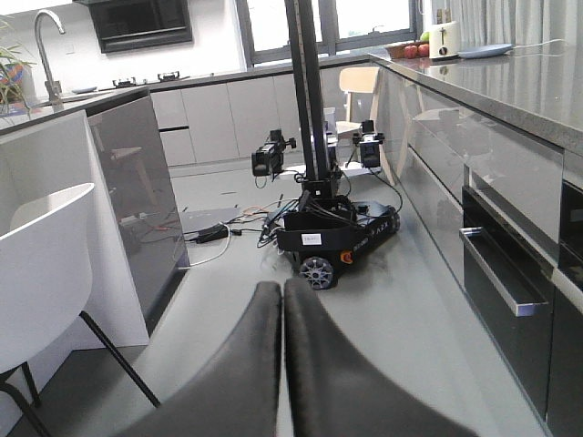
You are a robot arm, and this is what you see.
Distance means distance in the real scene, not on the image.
Calculate the distance from the spot at pixel (x=379, y=287) to the spot at pixel (x=442, y=248). No need to be exact.

Close to 1ft.

How far from the camera would you say the spot at pixel (x=338, y=139) is? No need to be exact.

8ft from the camera.

I want to know how far the spot at pixel (x=379, y=287) is from the camera. No need to be exact.

Close to 6ft.

At what distance from the camera does the spot at pixel (x=491, y=206) appear? No need to be exact.

It's about 4ft away.

